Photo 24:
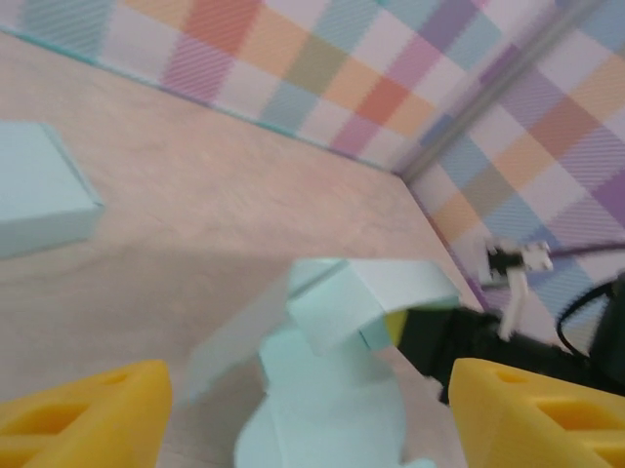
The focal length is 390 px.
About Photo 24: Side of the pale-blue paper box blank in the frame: left.
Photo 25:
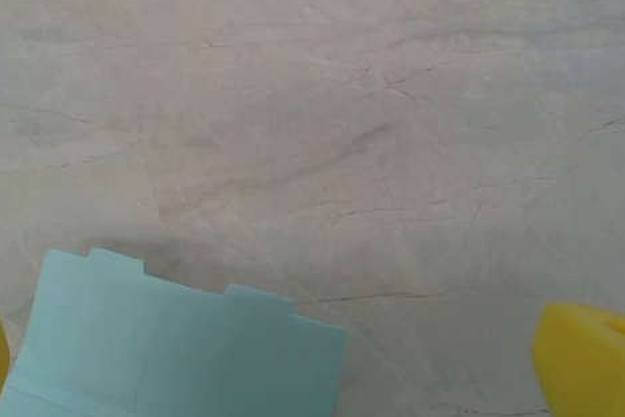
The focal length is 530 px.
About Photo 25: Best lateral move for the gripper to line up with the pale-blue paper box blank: left.
